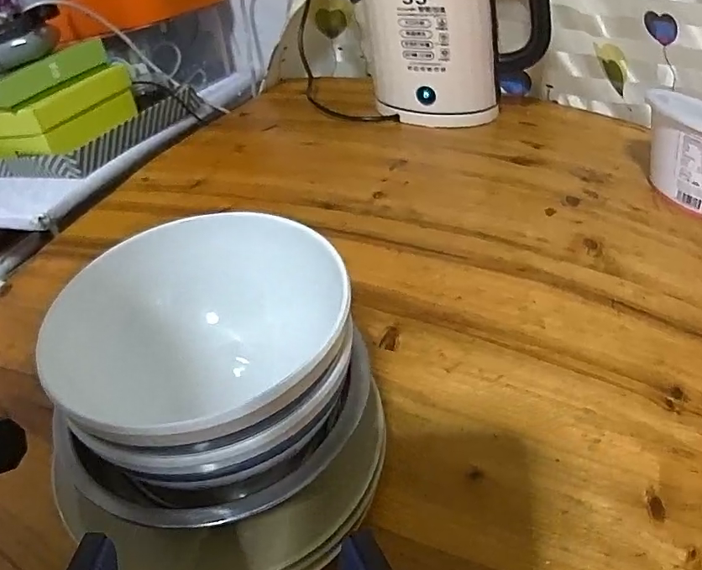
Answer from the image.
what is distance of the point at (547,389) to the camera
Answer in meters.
about 0.258 m
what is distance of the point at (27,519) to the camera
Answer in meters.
about 0.204 m
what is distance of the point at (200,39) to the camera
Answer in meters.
about 0.756 m
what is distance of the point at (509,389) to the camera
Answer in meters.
about 0.258 m
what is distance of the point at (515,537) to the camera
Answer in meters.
about 0.194 m
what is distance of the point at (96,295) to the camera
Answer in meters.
about 0.184 m
